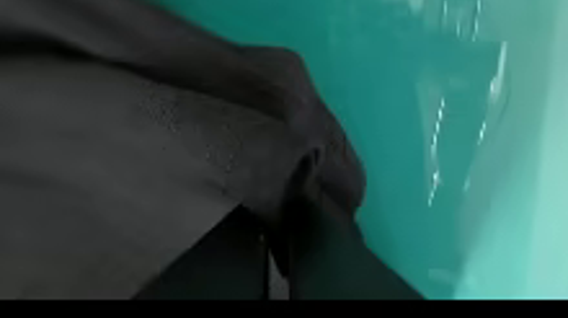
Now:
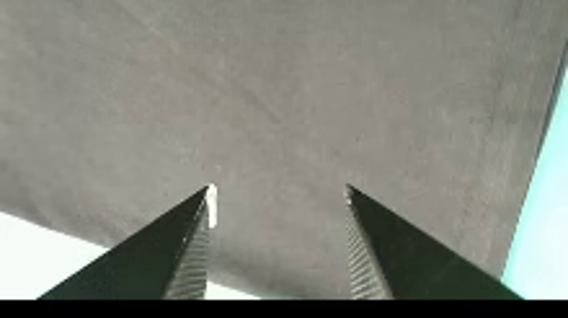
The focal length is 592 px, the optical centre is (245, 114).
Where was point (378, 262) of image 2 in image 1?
on the gripper
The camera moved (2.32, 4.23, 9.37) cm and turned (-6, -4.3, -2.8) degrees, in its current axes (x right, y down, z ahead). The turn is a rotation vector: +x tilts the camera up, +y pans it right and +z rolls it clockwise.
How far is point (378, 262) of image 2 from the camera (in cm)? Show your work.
Same point in image 1: it moves with the camera, so can't triangulate
Estimated depth ~ 12.6 cm
